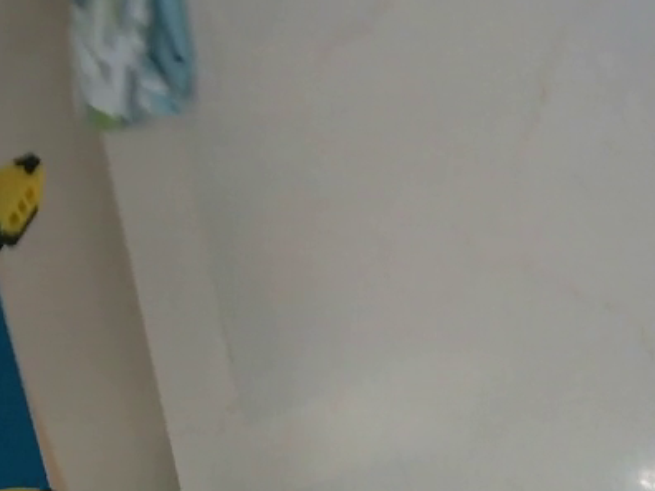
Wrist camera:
How far off is the spot at pixel (369, 156) from whoever took this picture, in millimetres? Depth: 387 millimetres.
How far off is the spot at pixel (186, 189) from whoever took this picture, in millimetres? Depth: 591 millimetres.
How far off is the spot at pixel (631, 247) from whoever took this picture, in millimetres? Depth: 267 millimetres.
